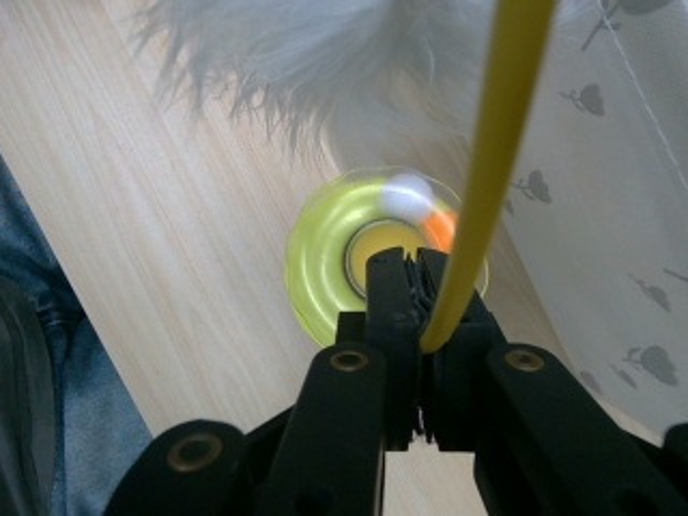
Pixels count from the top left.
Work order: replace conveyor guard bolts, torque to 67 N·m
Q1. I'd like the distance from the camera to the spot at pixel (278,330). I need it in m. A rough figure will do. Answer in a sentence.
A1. In this image, the depth of the spot at pixel (278,330) is roughly 0.32 m.

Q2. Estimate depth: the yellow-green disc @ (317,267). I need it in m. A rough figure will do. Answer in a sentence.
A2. The estimated depth of the yellow-green disc @ (317,267) from the camera is 0.18 m.

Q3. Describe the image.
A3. A black gripper holds a yellow stick over a round yellow-green object on a light wood-grain surface, with white fluffy material at the top, leaf-patterned fabric on the right and denim on the left.

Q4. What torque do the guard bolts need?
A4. The guard bolts need 67 N·m.

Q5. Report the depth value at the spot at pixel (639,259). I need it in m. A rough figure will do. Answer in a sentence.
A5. The depth at the spot at pixel (639,259) is 0.18 m.

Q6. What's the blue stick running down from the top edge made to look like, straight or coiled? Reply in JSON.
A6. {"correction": "the stick is yellow, not blue", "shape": "straight"}

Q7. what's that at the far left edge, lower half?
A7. Blue denim, likely someone's jeans

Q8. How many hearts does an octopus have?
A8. An octopus has three hearts.

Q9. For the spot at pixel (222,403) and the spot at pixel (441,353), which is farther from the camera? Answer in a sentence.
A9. For the spot at pixel (222,403) versus the spot at pixel (441,353), the deeper object is the spot at pixel (222,403).

